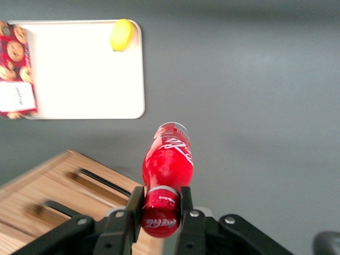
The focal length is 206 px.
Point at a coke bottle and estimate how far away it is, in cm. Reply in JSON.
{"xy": [167, 162], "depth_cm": 16.6}
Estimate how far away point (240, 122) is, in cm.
59.8
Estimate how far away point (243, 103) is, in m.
0.586
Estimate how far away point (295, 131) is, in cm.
60.0
